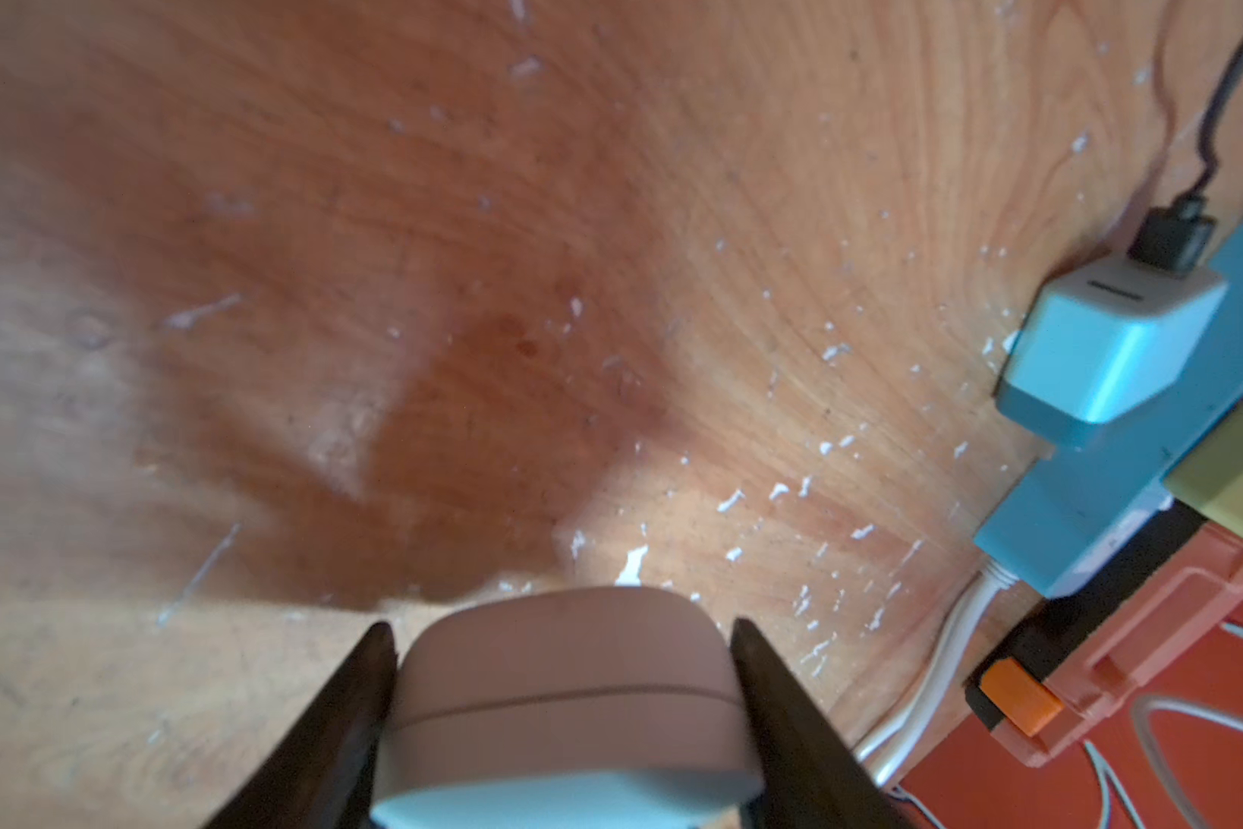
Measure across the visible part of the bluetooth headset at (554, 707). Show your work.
True size ≈ 5.3 cm
Opposite edges: (391, 707), (744, 707)
Size in the image = 744 − 391 = 353 px
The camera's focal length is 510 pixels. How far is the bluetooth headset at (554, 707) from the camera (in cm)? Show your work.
Depth = focal length × true size / size in the image = 510 × 5.3 / 353 = 7.7 cm
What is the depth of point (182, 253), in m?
0.06
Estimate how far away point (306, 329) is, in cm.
6.9
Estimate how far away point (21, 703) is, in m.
0.08
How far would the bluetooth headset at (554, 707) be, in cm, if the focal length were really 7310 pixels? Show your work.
Depth = focal length × true size / size in the image = 7310 × 5.3 / 353 = 109.8 cm
